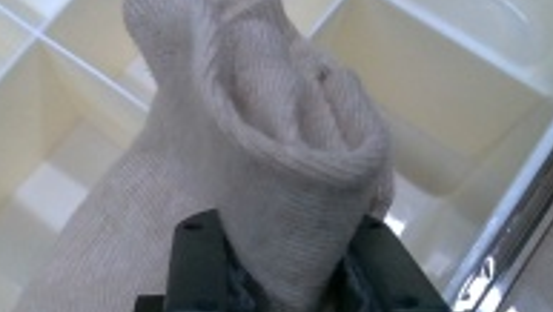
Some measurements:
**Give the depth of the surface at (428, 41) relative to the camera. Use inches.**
6.9 in

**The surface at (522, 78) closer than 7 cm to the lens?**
no

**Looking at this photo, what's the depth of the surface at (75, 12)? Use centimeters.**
17.2 cm

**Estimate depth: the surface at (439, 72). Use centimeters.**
18.2 cm

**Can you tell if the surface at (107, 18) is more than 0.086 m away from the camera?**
yes

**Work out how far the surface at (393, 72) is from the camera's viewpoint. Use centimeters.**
19.3 cm

